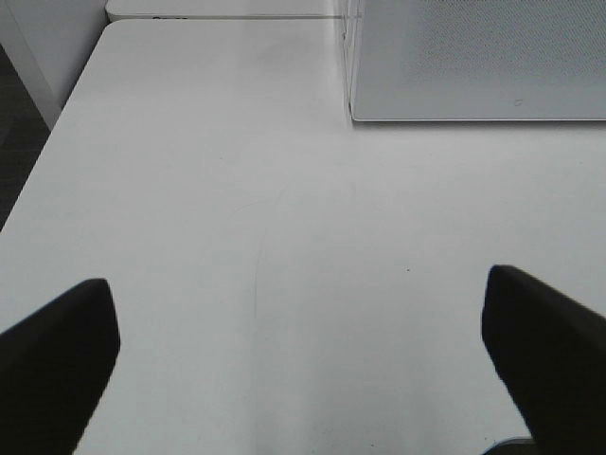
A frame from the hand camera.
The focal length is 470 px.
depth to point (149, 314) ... 40 centimetres
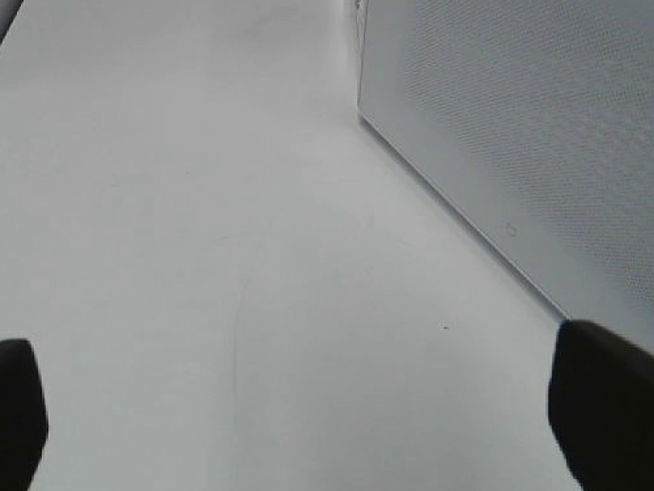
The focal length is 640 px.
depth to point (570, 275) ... 41 centimetres
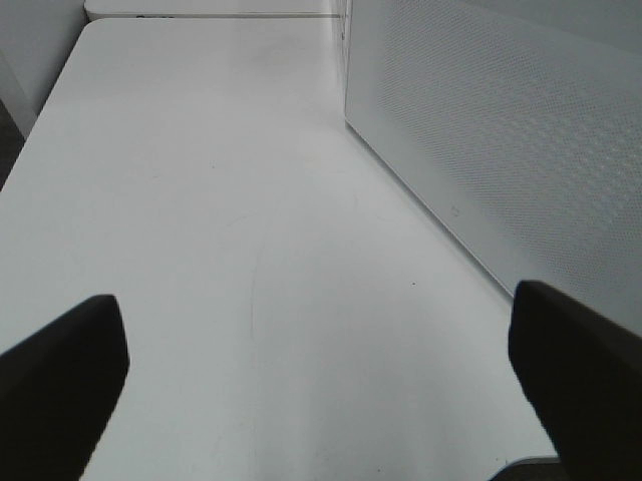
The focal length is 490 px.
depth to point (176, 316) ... 41 centimetres
